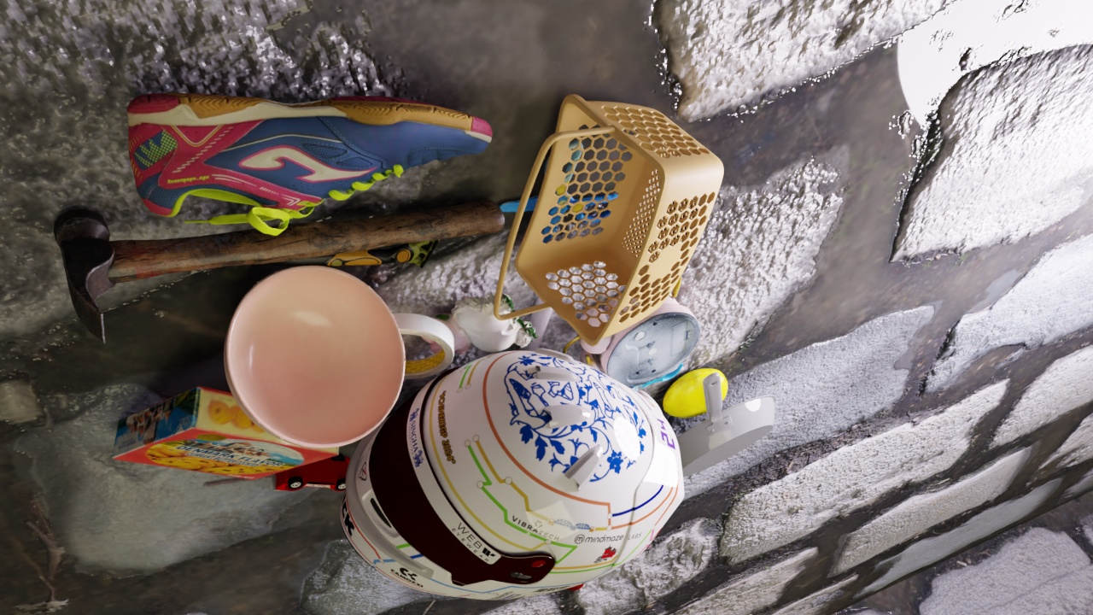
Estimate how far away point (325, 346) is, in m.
0.628
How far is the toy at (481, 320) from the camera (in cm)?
77.8
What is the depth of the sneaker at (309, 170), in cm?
55.0
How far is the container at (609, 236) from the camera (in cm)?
65.6
